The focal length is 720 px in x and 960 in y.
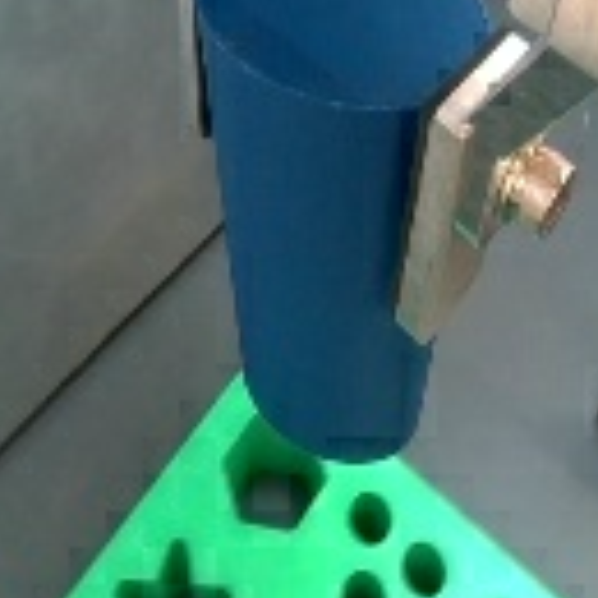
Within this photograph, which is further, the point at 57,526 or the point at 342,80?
the point at 57,526

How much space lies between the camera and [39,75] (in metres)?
0.42

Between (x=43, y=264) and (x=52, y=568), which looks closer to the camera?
(x=52, y=568)

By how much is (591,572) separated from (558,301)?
0.461 feet

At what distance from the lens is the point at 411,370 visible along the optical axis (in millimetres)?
180

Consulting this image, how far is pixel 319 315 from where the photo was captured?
0.524 feet

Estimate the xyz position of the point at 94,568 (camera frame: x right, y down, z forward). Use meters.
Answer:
(-0.099, 0.098, 0.343)

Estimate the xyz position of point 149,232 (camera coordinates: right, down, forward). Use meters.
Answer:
(-0.099, -0.033, 0.474)

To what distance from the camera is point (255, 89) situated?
0.13 metres

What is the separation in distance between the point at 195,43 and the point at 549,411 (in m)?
0.35

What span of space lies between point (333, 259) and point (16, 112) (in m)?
0.33

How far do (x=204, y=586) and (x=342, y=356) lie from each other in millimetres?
205

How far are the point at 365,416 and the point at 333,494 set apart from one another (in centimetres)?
18.6

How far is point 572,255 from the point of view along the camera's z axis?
1.633ft

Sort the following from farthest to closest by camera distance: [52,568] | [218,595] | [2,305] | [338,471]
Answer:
[2,305]
[52,568]
[338,471]
[218,595]

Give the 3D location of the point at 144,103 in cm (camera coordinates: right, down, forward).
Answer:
(-9.9, -9.4, 46.4)

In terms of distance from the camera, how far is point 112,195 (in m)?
0.46

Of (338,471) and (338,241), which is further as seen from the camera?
(338,471)

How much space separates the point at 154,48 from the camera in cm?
46.1

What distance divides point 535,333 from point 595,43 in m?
0.38

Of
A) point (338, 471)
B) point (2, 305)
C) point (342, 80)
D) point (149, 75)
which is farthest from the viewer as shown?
point (149, 75)

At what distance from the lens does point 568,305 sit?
47.8cm

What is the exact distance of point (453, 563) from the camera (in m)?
0.35
